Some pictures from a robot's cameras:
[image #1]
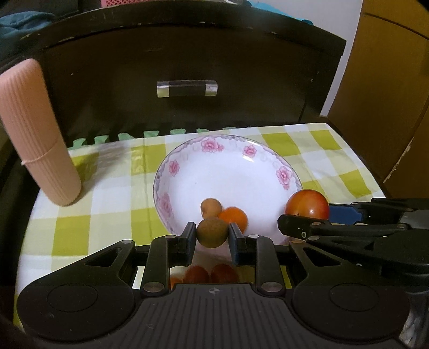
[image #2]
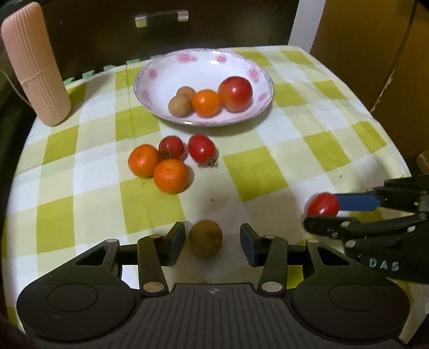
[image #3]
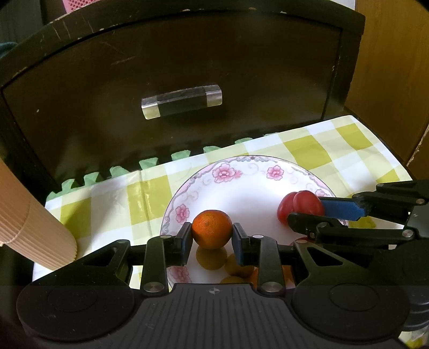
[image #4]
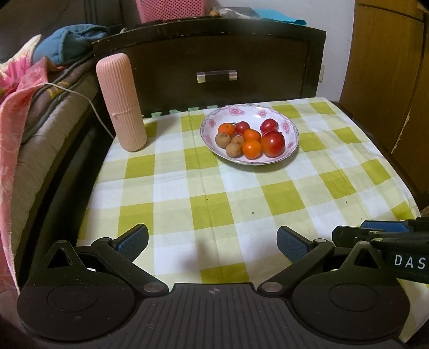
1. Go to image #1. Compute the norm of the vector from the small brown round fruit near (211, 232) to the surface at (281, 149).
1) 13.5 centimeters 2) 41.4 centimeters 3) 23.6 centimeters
3
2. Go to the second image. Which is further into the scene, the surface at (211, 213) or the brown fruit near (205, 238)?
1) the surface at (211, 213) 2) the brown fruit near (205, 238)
1
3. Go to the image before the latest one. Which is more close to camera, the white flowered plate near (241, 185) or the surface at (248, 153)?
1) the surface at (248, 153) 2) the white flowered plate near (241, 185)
2
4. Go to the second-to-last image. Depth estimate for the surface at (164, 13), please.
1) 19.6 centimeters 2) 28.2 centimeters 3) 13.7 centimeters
3
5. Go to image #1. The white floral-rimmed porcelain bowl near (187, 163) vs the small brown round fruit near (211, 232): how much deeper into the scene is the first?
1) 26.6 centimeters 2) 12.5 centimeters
2
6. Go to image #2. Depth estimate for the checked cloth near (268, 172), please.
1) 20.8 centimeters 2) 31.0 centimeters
1
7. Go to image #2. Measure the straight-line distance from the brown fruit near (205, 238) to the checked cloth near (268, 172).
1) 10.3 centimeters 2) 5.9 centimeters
1
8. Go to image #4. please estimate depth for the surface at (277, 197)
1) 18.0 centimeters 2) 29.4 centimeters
2
